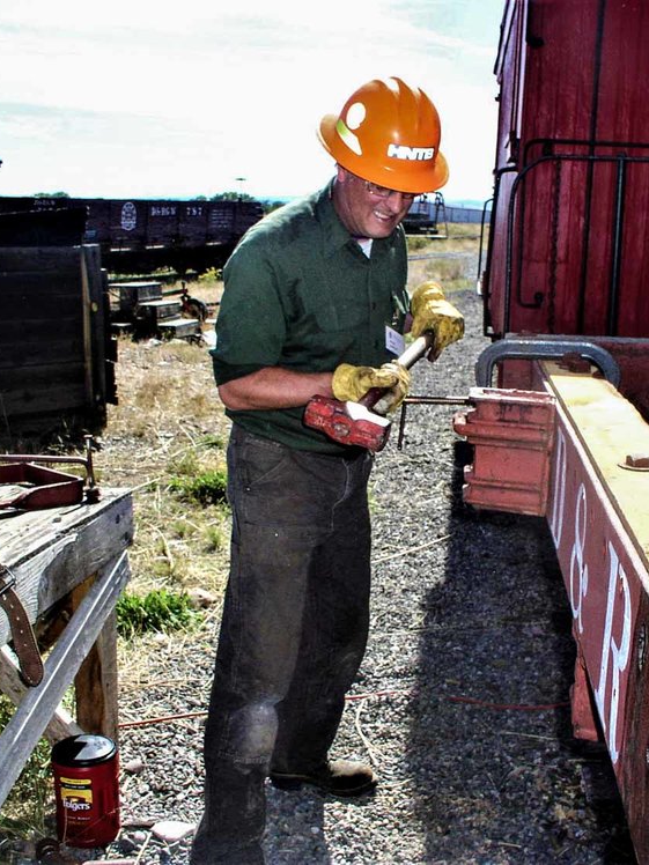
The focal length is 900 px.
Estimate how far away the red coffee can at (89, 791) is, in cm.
298.6
